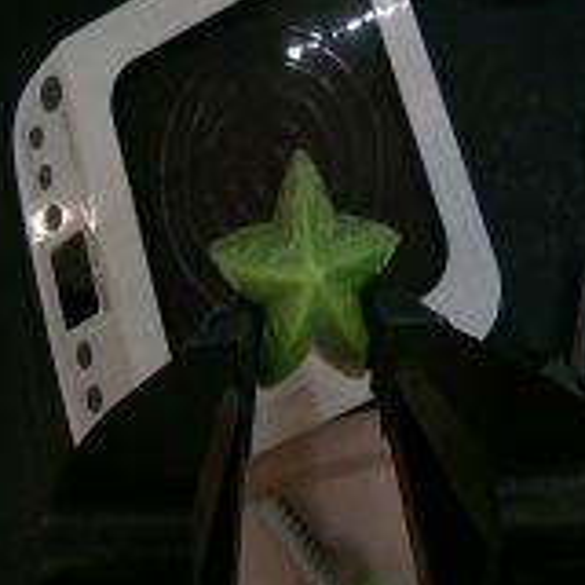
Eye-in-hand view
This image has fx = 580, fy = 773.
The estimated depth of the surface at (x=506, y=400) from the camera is 3.5 inches.
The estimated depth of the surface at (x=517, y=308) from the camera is 8.9 inches.
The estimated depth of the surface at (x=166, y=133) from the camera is 9.5 inches.
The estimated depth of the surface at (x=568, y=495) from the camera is 2.9 inches.
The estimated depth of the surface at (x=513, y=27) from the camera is 9.3 inches.
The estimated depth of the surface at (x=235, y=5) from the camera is 9.6 inches.
